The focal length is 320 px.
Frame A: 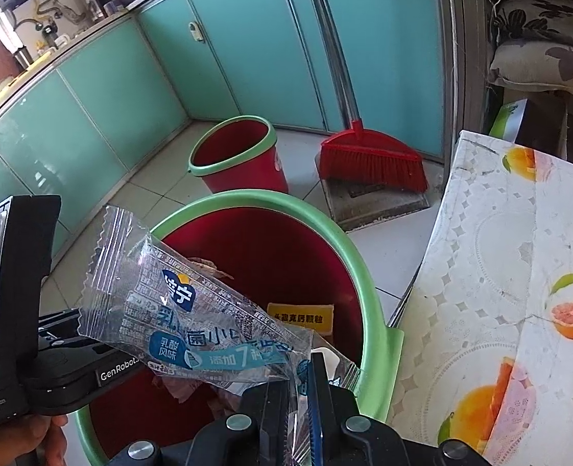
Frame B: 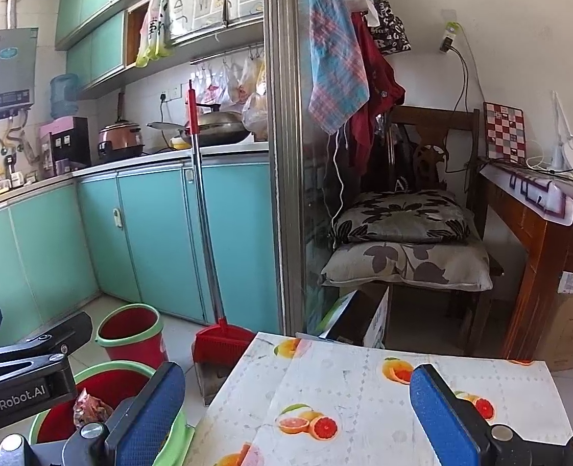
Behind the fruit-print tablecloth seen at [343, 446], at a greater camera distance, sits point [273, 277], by 75.3 cm.
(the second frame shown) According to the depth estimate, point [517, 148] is 98.5 cm from the camera.
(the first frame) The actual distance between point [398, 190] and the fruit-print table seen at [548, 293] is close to 69.5 cm.
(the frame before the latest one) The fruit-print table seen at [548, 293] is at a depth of 16.1 cm.
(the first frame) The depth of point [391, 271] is 71.6 cm.
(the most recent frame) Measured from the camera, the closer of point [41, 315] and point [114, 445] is point [114, 445].
